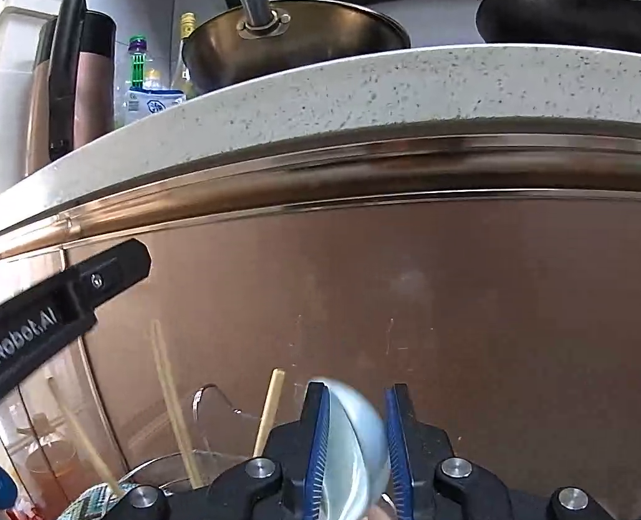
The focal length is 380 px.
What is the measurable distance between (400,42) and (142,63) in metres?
0.419

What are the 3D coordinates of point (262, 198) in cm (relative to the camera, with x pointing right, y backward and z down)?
(-3.6, -23.4, -3.8)

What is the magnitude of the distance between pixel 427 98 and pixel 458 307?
11.7cm

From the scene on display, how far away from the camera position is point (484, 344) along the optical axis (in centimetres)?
20.3

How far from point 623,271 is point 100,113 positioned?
1.922 ft

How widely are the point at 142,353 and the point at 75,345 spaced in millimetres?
112

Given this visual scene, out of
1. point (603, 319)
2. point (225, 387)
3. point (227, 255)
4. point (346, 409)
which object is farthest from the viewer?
point (225, 387)

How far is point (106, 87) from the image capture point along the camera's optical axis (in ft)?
1.474

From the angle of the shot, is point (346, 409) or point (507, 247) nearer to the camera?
point (346, 409)

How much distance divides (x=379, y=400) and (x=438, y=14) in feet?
2.626

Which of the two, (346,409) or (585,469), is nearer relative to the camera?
(346,409)

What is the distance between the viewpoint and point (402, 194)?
0.206 meters

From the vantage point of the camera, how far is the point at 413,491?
6.8cm

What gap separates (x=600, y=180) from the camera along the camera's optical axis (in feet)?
0.541

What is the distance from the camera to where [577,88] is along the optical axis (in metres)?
0.154

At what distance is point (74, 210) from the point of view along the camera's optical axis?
0.303 metres

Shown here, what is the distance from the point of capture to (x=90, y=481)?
0.398 m

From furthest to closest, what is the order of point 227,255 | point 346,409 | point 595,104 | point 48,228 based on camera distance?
point 48,228 → point 227,255 → point 595,104 → point 346,409

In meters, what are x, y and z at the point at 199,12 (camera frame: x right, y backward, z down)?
(-0.351, -0.876, -0.694)

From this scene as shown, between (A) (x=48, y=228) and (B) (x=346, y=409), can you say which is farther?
(A) (x=48, y=228)

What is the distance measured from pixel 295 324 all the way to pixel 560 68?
0.218 m

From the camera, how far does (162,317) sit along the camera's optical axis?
28.2cm

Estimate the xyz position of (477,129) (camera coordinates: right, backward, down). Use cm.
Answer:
(8.1, -18.5, -7.1)
